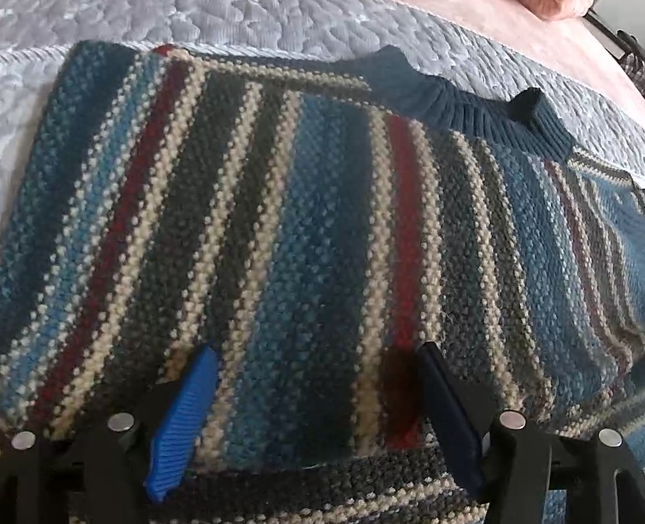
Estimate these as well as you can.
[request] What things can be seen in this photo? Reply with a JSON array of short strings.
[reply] ["striped knit sweater", "quilted light grey cover", "pink fabric", "black gripper parts", "blue ridged fingertip"]
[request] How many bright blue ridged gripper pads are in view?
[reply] There is one bright blue ridged pad.
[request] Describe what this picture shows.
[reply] A striped knit sweater in blue, red, cream and dark tones lies folded on a light quilted cover, with parts of a robot gripper in the foreground.
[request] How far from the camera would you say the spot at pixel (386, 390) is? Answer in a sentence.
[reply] The image puts the spot at pixel (386, 390) at a depth of 11.4 centimetres.
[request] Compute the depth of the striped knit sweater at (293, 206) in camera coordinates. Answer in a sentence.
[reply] The distance from the camera to the striped knit sweater at (293, 206) is 13.4 centimetres.
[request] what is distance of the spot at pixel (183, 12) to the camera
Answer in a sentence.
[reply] The range from the camera to the spot at pixel (183, 12) is 19.1 centimetres.
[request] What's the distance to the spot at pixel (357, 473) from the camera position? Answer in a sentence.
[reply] The z-distance from the camera to the spot at pixel (357, 473) is 10.7 centimetres.
